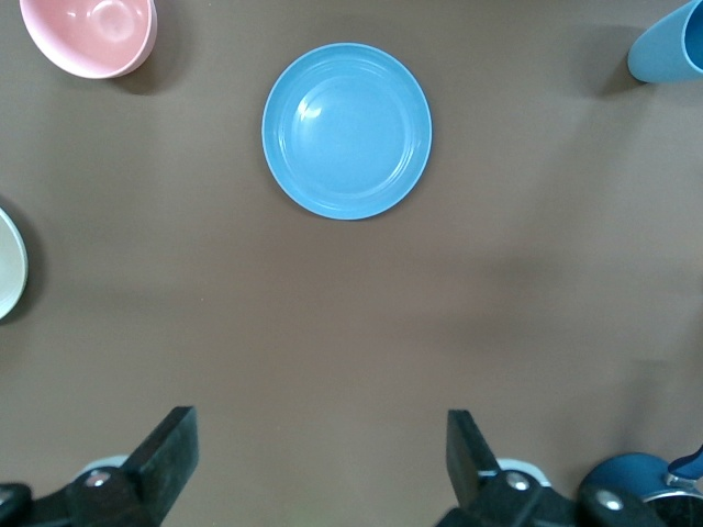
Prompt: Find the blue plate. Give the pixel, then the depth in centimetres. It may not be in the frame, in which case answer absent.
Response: x=347, y=131, 51.5 centimetres

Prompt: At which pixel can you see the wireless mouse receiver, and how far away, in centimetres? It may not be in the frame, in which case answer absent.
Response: absent

